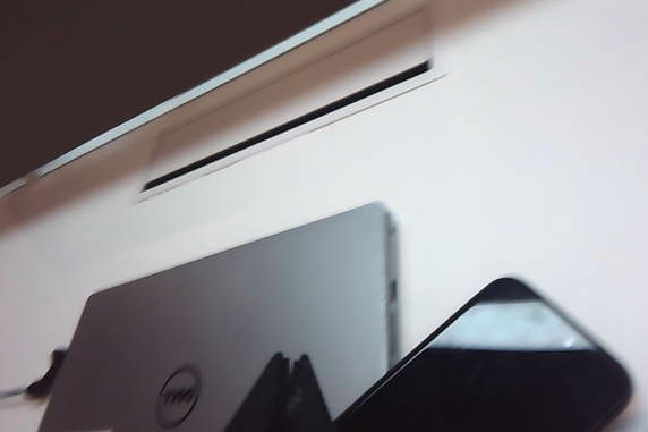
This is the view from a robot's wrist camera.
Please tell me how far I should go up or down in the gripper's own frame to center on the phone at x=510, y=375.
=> down by 12.6 centimetres
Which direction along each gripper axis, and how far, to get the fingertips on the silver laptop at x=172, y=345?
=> left by 12.2 centimetres, down by 22.9 centimetres, forward by 20.0 centimetres
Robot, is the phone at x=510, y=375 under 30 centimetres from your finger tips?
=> yes
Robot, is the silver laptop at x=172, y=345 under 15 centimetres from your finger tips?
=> no
